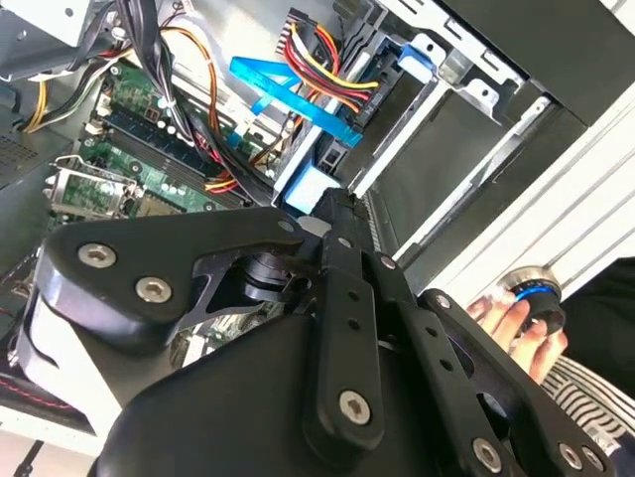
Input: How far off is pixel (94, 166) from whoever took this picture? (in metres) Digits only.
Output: 0.351
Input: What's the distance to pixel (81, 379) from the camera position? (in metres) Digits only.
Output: 0.066
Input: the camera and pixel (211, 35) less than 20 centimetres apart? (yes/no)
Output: no
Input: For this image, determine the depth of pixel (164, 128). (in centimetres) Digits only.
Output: 33.7
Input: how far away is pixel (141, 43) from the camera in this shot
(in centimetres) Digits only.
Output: 22.5
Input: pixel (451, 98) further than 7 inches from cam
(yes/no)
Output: yes
